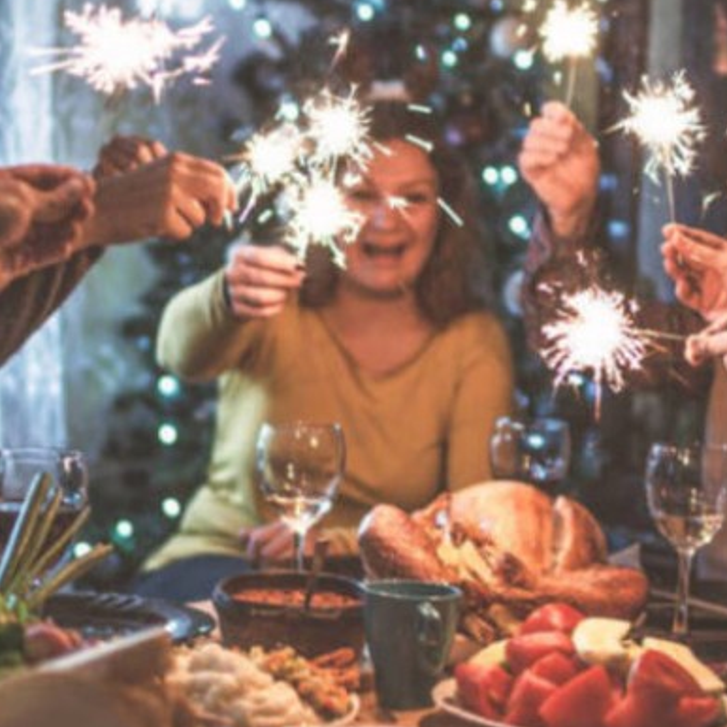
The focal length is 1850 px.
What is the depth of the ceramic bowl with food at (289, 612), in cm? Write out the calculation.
Endpoints: (213, 605), (363, 620)
Physical size ≈ 15.0 cm
Size in pixels = √((363 - 213)² + (620 - 605)²) = 151 px
Depth = focal length · physical size / size in pixels = 1850 · 15.0 / 151 = 183.8 cm
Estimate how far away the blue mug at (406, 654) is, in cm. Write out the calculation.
Endpoints: (402, 580), (402, 712)
Physical size ≈ 12.8 cm
Size in pixels = 712 - 580 = 132 px
Depth = focal length · physical size / size in pixels = 1850 · 12.8 / 132 = 179.4 cm
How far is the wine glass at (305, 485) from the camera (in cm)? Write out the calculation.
Endpoints: (300, 421), (300, 566)
Physical size ≈ 16.0 cm
Size in pixels = 566 - 421 = 145 px
Depth = focal length · physical size / size in pixels = 1850 · 16.0 / 145 = 204.1 cm
